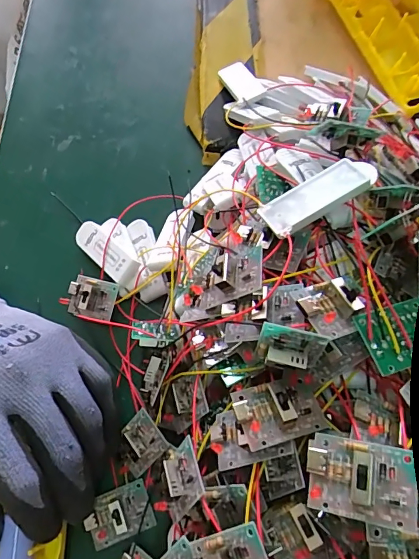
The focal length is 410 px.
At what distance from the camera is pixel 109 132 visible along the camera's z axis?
1.078 feet

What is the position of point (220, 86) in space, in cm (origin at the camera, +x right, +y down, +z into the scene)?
(0.8, -15.0, 31.8)

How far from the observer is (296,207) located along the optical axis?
0.629 ft

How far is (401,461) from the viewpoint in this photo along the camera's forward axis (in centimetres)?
14.4

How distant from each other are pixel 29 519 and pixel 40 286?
0.475ft

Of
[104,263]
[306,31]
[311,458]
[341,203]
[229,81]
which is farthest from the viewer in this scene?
[306,31]

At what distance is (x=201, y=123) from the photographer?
1.030 feet

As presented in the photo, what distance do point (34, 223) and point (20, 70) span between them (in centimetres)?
15.4

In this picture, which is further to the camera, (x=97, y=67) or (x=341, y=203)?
(x=97, y=67)

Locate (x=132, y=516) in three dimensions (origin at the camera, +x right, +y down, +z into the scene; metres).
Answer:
(-0.043, 0.133, 0.230)

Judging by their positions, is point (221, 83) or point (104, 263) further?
point (221, 83)

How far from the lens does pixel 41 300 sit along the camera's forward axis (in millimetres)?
281

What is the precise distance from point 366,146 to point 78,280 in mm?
196

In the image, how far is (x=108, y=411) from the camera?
0.726 ft

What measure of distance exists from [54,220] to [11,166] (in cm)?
6.5

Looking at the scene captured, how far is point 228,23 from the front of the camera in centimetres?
33.5

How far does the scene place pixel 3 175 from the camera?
0.320m

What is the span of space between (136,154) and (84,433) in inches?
8.36

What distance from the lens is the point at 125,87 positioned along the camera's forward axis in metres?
0.344

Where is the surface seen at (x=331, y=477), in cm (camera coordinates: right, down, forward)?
(4.4, 7.1, 14.8)

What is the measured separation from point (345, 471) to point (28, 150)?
1.037 ft

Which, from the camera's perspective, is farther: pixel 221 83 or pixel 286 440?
pixel 221 83

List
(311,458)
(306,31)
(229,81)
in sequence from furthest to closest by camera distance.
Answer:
(306,31), (229,81), (311,458)
